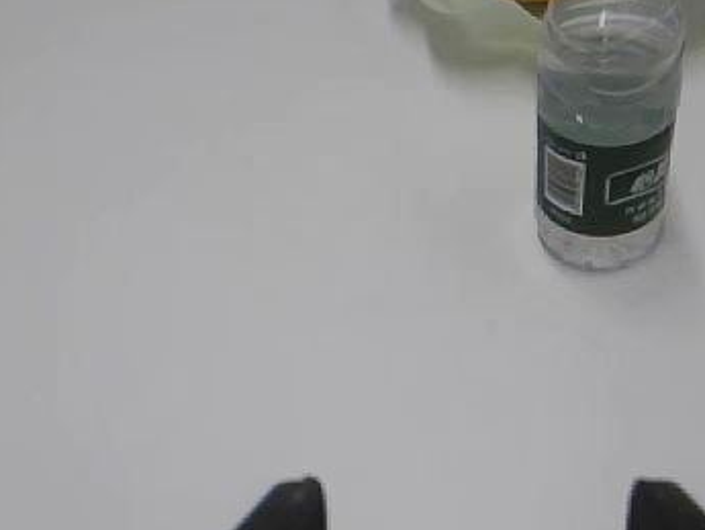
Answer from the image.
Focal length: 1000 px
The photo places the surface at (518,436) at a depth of 39.6 cm.
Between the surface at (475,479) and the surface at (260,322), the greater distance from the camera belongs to the surface at (260,322).
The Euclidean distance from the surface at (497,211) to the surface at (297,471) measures 16.3 cm.
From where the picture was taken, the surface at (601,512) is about 36.9 cm away.
